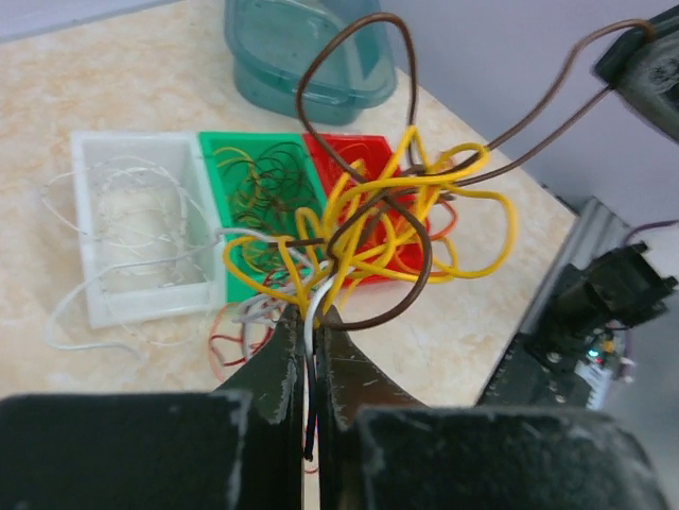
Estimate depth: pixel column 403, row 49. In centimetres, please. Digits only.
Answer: 89.1
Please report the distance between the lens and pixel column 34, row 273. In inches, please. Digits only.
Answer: 16.1
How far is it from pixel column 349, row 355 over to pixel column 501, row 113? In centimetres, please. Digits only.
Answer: 86.7
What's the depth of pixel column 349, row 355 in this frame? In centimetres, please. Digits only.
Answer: 9.9
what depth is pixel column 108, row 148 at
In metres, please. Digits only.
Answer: 0.429
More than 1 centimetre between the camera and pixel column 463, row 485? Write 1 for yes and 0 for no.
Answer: 1
